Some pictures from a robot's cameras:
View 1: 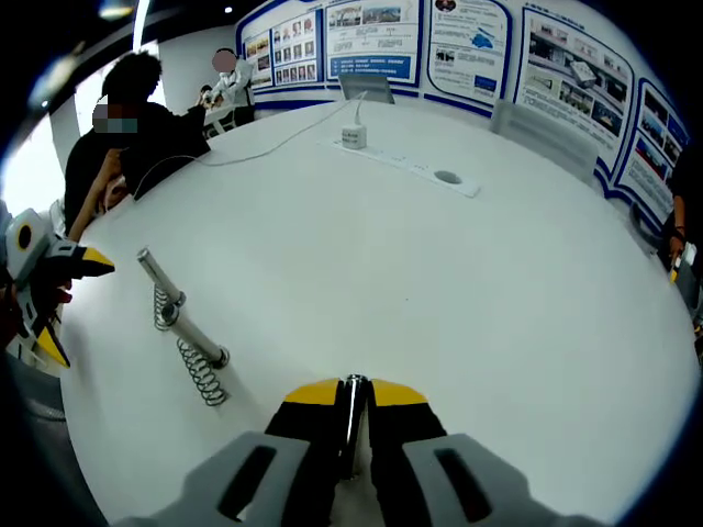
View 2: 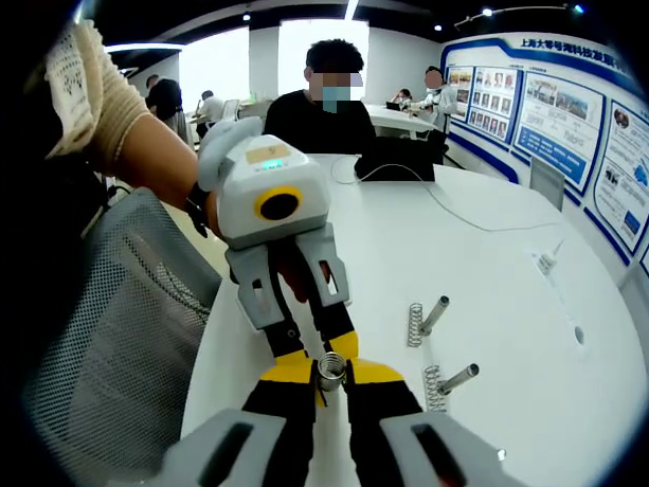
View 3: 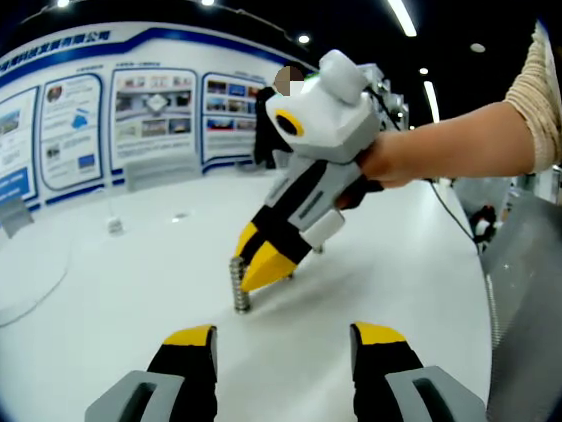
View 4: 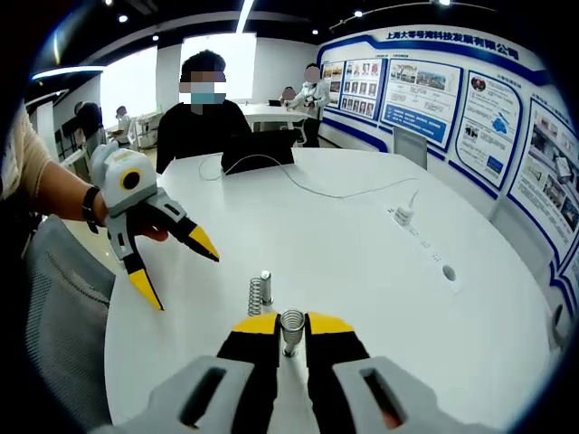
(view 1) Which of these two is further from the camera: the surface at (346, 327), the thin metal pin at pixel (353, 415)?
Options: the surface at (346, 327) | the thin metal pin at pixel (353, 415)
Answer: the surface at (346, 327)
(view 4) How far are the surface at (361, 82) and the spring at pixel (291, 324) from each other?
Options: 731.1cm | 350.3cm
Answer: 350.3cm
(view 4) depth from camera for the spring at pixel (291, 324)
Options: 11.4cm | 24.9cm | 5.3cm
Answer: 11.4cm
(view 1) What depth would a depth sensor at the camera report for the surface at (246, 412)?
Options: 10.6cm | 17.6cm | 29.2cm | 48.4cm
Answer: 10.6cm
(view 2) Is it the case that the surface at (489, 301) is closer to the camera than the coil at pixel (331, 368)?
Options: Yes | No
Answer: No
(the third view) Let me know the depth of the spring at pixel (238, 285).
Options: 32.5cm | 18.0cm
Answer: 18.0cm
